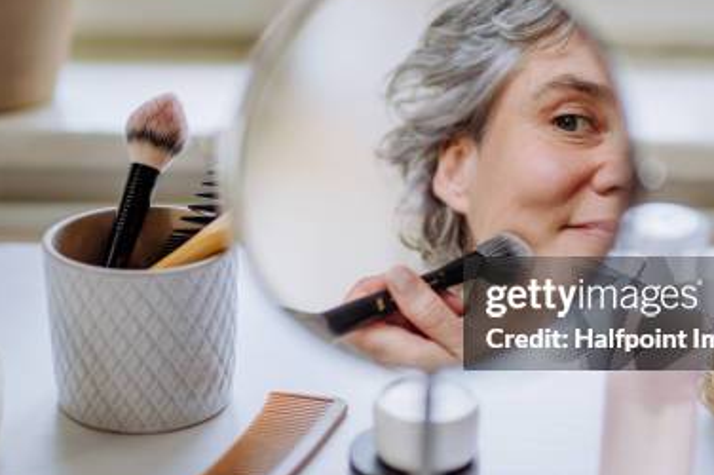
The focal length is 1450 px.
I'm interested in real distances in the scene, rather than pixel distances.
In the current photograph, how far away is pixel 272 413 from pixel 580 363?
0.58ft

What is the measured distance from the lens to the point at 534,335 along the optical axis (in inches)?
28.1

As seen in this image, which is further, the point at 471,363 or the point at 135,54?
the point at 135,54

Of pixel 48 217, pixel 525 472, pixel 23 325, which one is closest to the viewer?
pixel 525 472

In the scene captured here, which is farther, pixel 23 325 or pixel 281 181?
pixel 23 325

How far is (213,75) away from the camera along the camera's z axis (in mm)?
1243

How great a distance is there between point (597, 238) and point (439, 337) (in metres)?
0.09

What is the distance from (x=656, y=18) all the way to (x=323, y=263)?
660 millimetres

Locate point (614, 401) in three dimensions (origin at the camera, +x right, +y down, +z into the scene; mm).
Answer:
(132, 84, 749)

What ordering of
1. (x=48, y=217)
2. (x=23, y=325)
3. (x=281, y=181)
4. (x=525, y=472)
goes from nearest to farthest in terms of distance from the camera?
(x=281, y=181) → (x=525, y=472) → (x=23, y=325) → (x=48, y=217)

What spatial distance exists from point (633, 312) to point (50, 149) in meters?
0.53

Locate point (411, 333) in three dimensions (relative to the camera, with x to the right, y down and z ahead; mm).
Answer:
(26, 45, 689)

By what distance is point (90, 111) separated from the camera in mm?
1164

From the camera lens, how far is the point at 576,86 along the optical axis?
66 cm

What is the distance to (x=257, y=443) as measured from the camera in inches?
31.6

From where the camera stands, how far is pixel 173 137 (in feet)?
2.60

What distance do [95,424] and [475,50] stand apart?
0.31 m

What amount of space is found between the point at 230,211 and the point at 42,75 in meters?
0.54

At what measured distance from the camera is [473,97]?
676mm

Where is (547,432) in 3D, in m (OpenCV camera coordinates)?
(0.11, 0.11, 0.84)

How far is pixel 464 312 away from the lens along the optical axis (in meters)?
0.69

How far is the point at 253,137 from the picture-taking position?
0.65 meters

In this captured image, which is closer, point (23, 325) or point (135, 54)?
point (23, 325)
